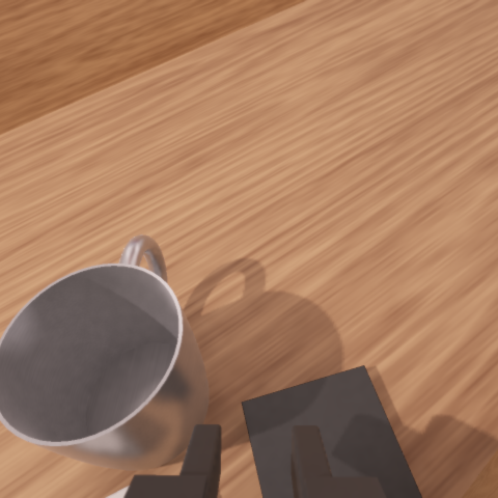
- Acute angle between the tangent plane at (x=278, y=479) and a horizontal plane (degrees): 0 degrees
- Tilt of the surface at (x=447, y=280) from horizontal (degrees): 0 degrees
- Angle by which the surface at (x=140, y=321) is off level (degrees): 85 degrees
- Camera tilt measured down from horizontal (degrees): 51 degrees
